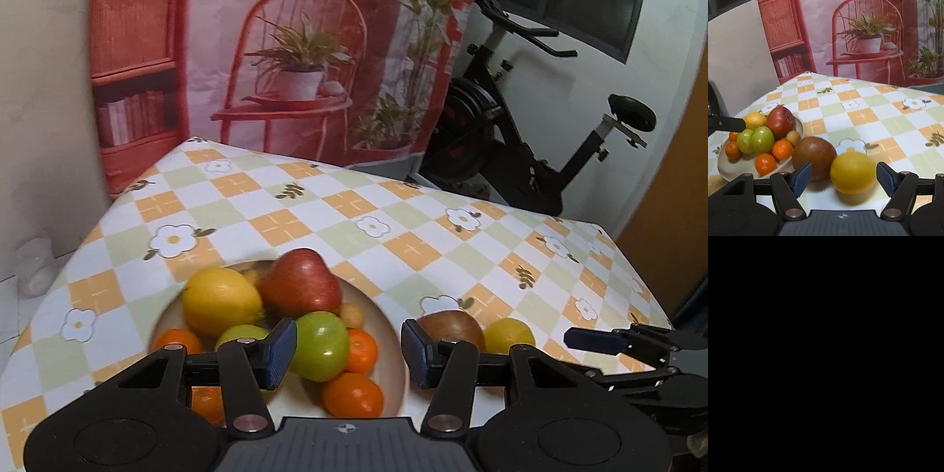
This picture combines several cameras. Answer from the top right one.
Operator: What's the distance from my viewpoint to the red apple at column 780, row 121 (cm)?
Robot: 29.6 cm
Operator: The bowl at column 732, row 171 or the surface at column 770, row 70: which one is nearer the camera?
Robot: the bowl at column 732, row 171
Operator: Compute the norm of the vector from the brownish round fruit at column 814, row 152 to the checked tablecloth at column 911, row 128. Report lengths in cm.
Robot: 19.1 cm
